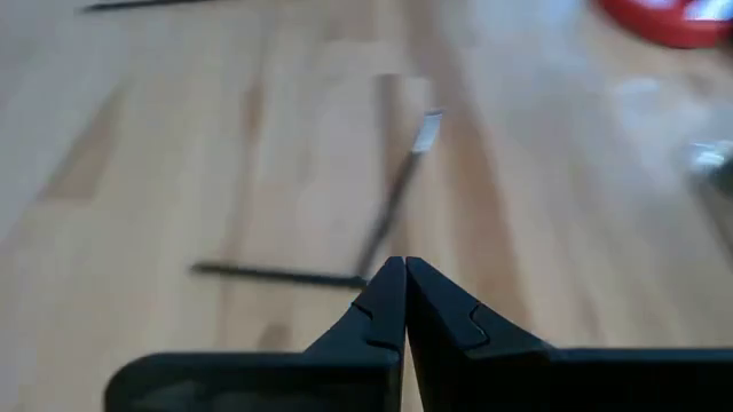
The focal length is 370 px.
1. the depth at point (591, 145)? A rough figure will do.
31 cm
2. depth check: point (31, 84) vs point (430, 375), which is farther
point (31, 84)
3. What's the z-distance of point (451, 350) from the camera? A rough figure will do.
6 cm
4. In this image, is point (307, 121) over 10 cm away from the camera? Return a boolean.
true
